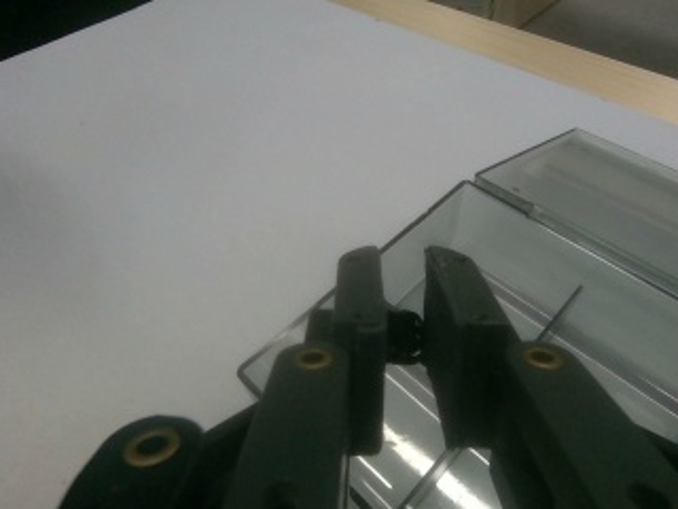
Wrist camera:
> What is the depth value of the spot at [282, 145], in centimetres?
The spot at [282, 145] is at a depth of 29.2 centimetres.
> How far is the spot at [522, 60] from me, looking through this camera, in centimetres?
Seen from the camera, the spot at [522, 60] lies at a depth of 36.5 centimetres.
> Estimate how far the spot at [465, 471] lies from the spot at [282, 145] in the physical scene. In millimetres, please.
In the real scene, the spot at [282, 145] and the spot at [465, 471] are separated by 211 millimetres, point to point.
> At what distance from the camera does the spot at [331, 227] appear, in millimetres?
In camera coordinates, the spot at [331, 227] has a depth of 246 millimetres.
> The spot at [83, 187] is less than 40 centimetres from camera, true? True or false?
True
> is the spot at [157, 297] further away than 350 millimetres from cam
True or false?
False
